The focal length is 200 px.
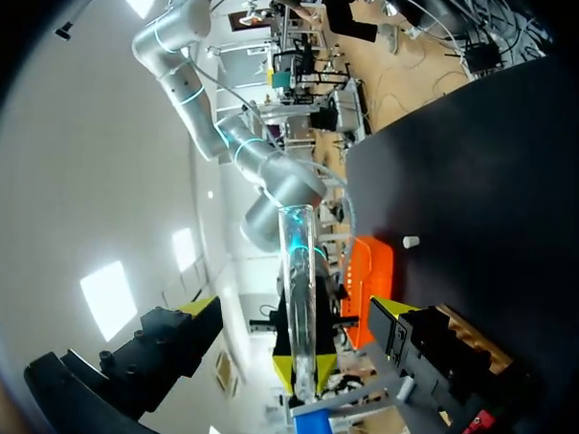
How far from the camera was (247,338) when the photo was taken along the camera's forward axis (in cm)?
531.3

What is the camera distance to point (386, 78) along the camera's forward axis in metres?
1.319

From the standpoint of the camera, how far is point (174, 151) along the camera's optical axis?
2826mm

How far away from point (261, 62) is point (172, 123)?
3331 millimetres

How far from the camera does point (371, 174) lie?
1.618 ft

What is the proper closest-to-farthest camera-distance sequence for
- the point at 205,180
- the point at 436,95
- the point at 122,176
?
the point at 436,95, the point at 122,176, the point at 205,180

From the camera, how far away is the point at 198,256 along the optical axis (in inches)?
137.37

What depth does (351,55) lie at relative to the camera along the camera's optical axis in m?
1.785

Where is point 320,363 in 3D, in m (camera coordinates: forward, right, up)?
(0.154, 0.029, -0.139)

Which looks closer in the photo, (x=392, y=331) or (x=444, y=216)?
(x=392, y=331)

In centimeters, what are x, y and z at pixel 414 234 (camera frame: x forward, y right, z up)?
(33.0, 23.6, -3.1)

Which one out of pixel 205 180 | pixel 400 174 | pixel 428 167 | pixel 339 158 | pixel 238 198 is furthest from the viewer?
pixel 238 198

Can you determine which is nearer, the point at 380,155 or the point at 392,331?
the point at 392,331

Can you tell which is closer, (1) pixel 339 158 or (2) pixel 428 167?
(2) pixel 428 167

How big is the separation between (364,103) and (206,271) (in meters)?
3.848

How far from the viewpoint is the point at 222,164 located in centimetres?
503.1

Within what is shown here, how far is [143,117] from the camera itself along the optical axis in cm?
185.5

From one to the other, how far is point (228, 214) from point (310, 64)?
4044 mm

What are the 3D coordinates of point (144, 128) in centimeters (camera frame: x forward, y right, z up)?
(191.9, -185.2, 115.0)

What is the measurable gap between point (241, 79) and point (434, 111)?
19.518 ft

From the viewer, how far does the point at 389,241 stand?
0.435 meters

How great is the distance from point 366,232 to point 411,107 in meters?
1.207

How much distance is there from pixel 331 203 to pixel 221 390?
417.0 cm
